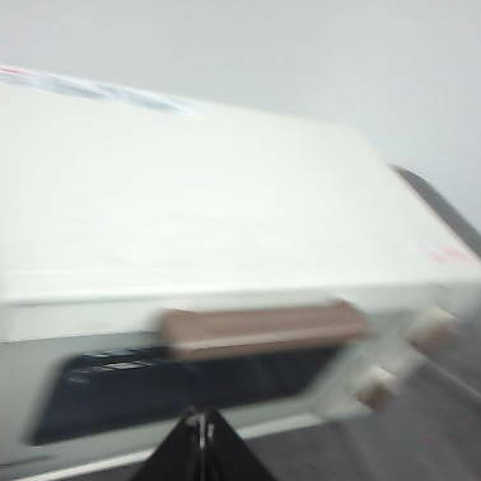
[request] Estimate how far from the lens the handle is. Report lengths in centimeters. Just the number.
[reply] 30
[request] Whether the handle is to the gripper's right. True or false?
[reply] True.
